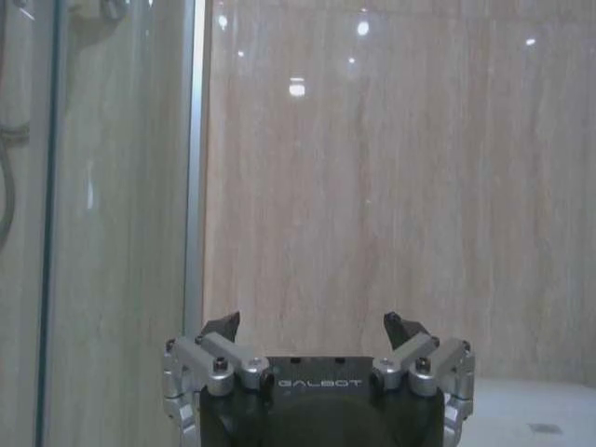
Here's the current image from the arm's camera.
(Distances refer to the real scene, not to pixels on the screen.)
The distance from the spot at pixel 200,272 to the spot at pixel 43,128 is 40 cm.
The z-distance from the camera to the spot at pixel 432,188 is 68 cm.
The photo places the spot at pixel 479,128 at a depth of 69 cm.
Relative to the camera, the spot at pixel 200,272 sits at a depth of 67 cm.
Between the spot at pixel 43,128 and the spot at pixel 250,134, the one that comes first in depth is the spot at pixel 43,128.
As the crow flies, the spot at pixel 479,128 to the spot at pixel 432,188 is 15 cm.
